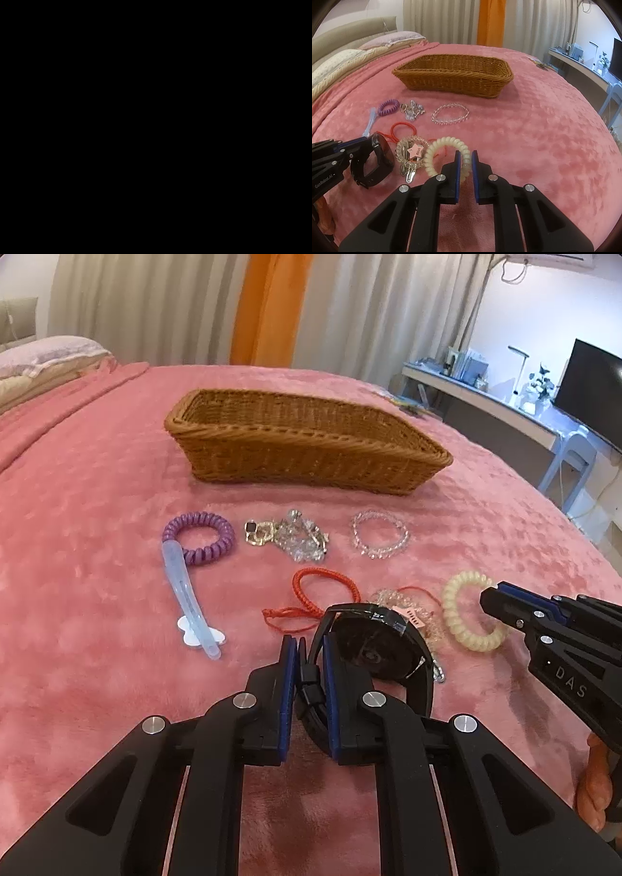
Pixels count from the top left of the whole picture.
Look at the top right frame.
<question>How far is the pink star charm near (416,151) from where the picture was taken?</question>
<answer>roughly 14.4 centimeters</answer>
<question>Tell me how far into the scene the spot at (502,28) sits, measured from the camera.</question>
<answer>roughly 136.3 centimeters</answer>
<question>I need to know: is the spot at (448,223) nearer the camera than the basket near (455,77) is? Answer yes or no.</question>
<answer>yes</answer>
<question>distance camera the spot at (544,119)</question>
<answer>roughly 21.3 centimeters</answer>
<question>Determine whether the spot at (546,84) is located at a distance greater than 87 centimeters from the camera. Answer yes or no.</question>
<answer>no</answer>
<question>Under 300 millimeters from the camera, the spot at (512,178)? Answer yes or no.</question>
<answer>yes</answer>
